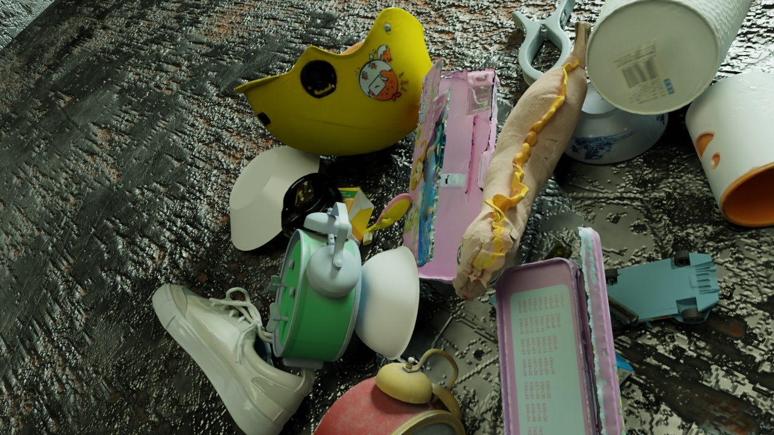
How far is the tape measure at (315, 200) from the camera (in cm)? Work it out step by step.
Endpoints: (282, 229), (337, 187)
Real size ≈ 8.0 cm
Size in the image = sqrt((337 - 282)^2 + (229 - 187)^2) = 69 px
Focal length ≈ 550 px
Depth = focal length * real size / size in the image = 550 * 8.0 / 69 = 63.8 cm
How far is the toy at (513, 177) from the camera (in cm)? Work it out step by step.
Endpoints: (589, 22), (458, 296)
Real size ≈ 27.0 cm
Size in the image = sqrt((589 - 458)^2 + (296 - 22)^2) = 304 px
Depth = focal length * real size / size in the image = 550 * 27.0 / 304 = 48.8 cm
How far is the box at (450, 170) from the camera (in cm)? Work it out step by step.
Endpoints: (464, 70), (437, 280)
Real size ≈ 21.4 cm
Size in the image = sqrt((464 - 437)^2 + (280 - 70)^2) = 212 px
Depth = focal length * real size / size in the image = 550 * 21.4 / 212 = 55.5 cm
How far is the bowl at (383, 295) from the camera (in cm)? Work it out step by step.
Endpoints: (403, 245), (389, 360)
Real size ≈ 11.1 cm
Size in the image = sqrt((403 - 389)^2 + (360 - 245)^2) = 116 px
Depth = focal length * real size / size in the image = 550 * 11.1 / 116 = 52.6 cm
